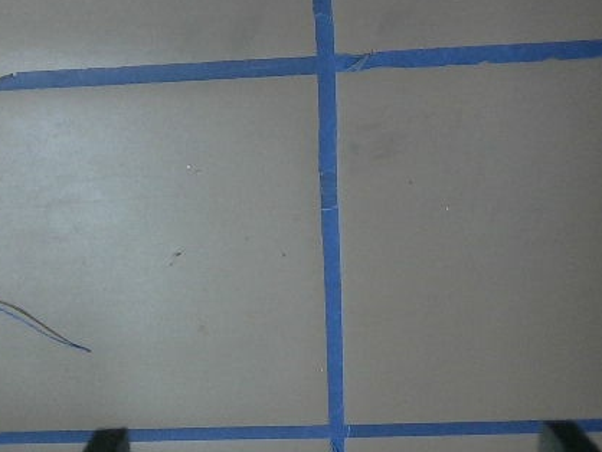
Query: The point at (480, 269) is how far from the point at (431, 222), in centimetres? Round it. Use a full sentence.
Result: The real-world distance between the point at (431, 222) and the point at (480, 269) is approximately 4 cm.
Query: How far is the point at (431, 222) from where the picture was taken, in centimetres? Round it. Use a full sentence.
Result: Relative to the camera, the point at (431, 222) sits at a depth of 40 cm.
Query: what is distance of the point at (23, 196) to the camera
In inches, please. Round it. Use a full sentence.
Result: From where the picture was taken, the point at (23, 196) is about 16 in away.
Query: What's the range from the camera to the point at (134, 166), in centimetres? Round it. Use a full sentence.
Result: The point at (134, 166) sits 39 cm from the camera.
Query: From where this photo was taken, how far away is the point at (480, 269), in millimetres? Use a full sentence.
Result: Along the camera's viewing axis, the point at (480, 269) is 410 mm out.
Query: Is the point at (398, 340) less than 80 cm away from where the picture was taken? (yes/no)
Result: Yes.
